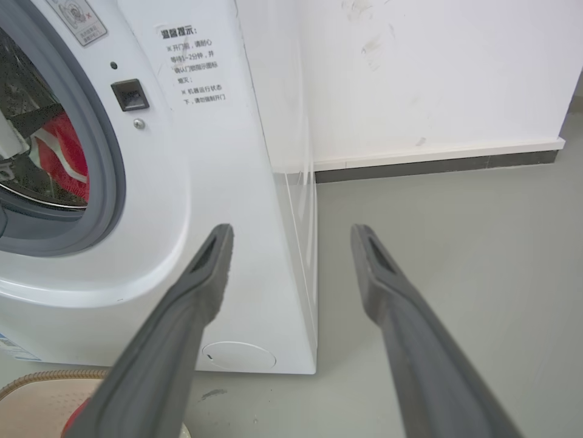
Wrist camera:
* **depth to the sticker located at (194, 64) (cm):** 19.0
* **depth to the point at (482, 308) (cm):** 55.9
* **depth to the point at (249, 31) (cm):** 19.6
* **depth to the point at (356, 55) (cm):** 72.5
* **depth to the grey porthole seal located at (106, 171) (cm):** 27.1
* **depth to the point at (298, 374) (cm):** 52.3
